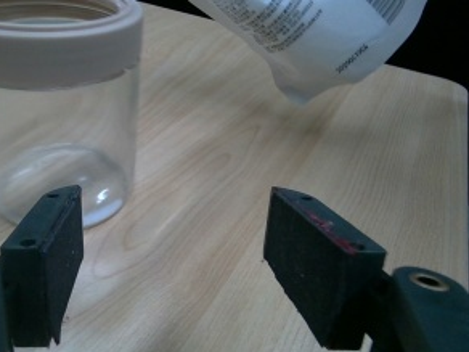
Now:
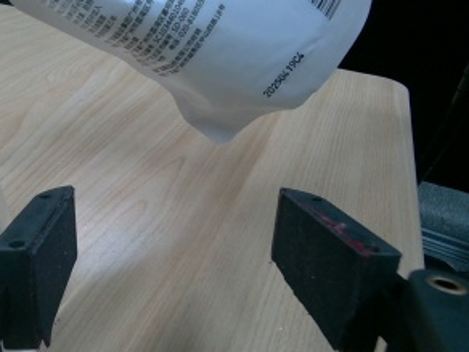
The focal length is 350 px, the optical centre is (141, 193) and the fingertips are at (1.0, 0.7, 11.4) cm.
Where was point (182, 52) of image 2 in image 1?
[289, 36]
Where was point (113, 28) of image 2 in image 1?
[251, 17]
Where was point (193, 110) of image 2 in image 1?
[284, 79]
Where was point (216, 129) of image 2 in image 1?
[297, 94]
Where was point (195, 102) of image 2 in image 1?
[287, 73]
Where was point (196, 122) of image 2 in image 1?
[284, 88]
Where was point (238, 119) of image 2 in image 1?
[315, 88]
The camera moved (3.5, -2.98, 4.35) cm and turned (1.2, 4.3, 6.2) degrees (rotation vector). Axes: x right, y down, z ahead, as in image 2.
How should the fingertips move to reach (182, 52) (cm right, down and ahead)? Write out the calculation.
In image 1: (289, 36)
Lens distortion: small
With the camera's turn undone = (289, 36) rotated by (-1.2, -4.3, -6.2) degrees = (241, 36)
Parallax in x = 241 − 182 = 59 px
Pixels from centre = 241 − 141 = 100 px
Depth = (focal length × move right − pixels from centre × move ahead) ÷ parallax = (350 × 3.5 − 100 × 4.35) ÷ 59 = (1225 − 435) ÷ 59 = 790 ÷ 59 = 13.4 cm
Right of the camera = (x − centre x) × depth ÷ focal length = (182 − 141) × 13.4 ÷ 350 = 1.6 cm
Down from the camera = (y − centre y) × depth ÷ focal length = (52 − 193) × 13.4 ÷ 350 = -5.4 cm
Offset = (right, down, depth) − fingertips = (1.6, -5.4, 13.4) − (1.0, 0.7, 11.4) = (0.6, -6.1, 2.0) cm
Between the fingers? no
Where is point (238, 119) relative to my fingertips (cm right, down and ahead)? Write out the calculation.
In image 1: (315, 88)
Lens distortion: small
With the camera's turn undone = (315, 88) rotated by (-1.2, -4.3, -6.2) degrees = (271, 83)
Parallax in y = 83 − 119 = -36 px
Pixels from centre = 83 − 193 = -110 px
Depth = (focal length × move down − pixels from centre × move ahead) ÷ parallax = (350 × (-2.98) − (-110) × 4.35) ÷ (-36) = (-1043 − (-478.5)) ÷ (-36) = -564.5 ÷ (-36) = 15.7 cm
Right of the camera = (x − centre x) × depth ÷ focal length = (238 − 141) × 15.7 ÷ 350 = 4.4 cm
Down from the camera = (y − centre y) × depth ÷ focal length = (119 − 193) × 15.7 ÷ 350 = -3.3 cm
Offset = (right, down, depth) − fingertips = (4.4, -3.3, 15.7) − (1.0, 0.7, 11.4) = (3.4, -4.0, 4.3) cm
Between the fingers? no
